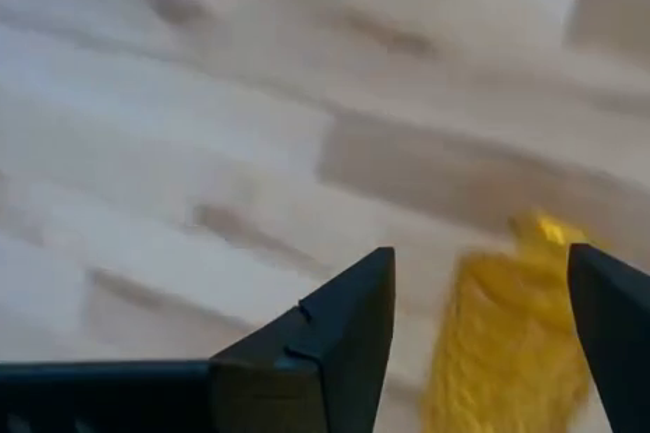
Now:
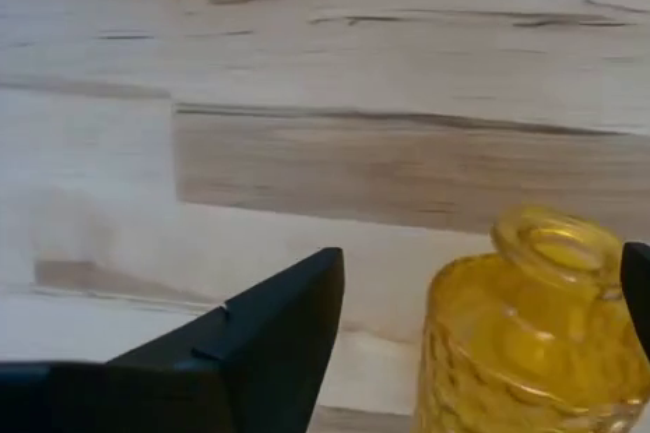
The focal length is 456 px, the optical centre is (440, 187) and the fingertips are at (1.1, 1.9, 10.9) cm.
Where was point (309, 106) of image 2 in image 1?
[432, 129]
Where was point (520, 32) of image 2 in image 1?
[599, 107]
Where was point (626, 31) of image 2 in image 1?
out of view
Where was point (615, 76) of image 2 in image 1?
out of view
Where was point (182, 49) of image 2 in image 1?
[353, 73]
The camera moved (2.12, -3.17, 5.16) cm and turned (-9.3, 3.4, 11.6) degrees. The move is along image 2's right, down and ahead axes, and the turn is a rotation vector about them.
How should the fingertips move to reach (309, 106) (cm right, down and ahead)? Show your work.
Match in image 1: (432, 129)
Lens distortion: small
With the camera's turn undone = (432, 129) rotated by (9.3, -3.4, -11.6) degrees = (385, 57)
Shift in x = 385 − 309 = 76 px
Pixels from centre = 385 − 440 = -55 px
Depth = (focal length × move right − pixels from centre × move ahead) ÷ shift = (456 × 2.12 − (-55) × 5.16) ÷ 76 = (966.72 − (-283.8)) ÷ 76 = 1250.52 ÷ 76 = 16.5 cm
Right of the camera = (x − centre x) × depth ÷ focal length = (309 − 440) × 16.5 ÷ 456 = -4.7 cm
Down from the camera = (y − centre y) × depth ÷ focal length = (106 − 187) × 16.5 ÷ 456 = -2.9 cm
From the fingertips = (right, down, depth) − fingertips = (-4.7, -2.9, 16.5) − (1.1, 1.9, 10.9) = (-5.8, -4.8, 5.6) cm
Between the fingers? no
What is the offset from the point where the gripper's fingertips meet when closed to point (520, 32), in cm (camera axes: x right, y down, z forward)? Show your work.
Match in image 1: (599, 107)
Lens distortion: small
With the camera's turn undone = (599, 107) rotated by (9.3, -3.4, -11.6) degrees = (549, 1)
Shift in y = 1 − 32 = -31 px
Pixels from centre = 1 − 187 = -186 px
Depth = (focal length × move down − pixels from centre × move ahead) ÷ shift = (456 × (-3.17) − (-186) × 5.16) ÷ (-31) = (-1445.52 − (-959.76)) ÷ (-31) = -485.76 ÷ (-31) = 15.7 cm
Right of the camera = (x − centre x) × depth ÷ focal length = (520 − 440) × 15.7 ÷ 456 = 2.8 cm
Down from the camera = (y − centre y) × depth ÷ focal length = (32 − 187) × 15.7 ÷ 456 = -5.3 cm
From the fingertips = (right, down, depth) − fingertips = (2.8, -5.3, 15.7) − (1.1, 1.9, 10.9) = (1.7, -7.2, 4.8) cm
Between the fingers? no
